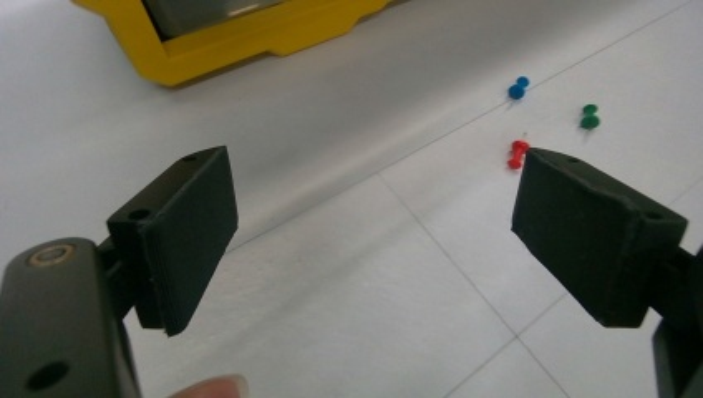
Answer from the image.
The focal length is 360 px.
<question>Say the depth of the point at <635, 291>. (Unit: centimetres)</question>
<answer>Close to 7.1 centimetres.</answer>
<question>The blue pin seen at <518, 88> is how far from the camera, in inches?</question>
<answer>It's 8.0 inches away.</answer>
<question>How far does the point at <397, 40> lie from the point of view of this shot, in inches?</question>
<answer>9.1 inches, roughly.</answer>
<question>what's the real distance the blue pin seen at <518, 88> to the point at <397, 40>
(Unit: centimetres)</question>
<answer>Around 8.2 centimetres, point to point.</answer>
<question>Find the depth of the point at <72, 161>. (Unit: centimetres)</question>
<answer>It's 17.5 centimetres away.</answer>
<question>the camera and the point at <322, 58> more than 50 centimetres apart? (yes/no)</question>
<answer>No</answer>
